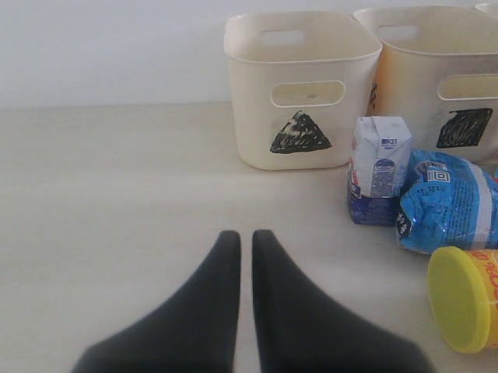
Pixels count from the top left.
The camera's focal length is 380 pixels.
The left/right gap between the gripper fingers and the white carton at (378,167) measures twelve centimetres right.
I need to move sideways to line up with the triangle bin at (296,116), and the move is five centimetres right.
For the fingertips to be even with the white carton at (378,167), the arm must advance twenty-two centimetres.
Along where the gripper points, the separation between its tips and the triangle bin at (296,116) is thirty-three centimetres.
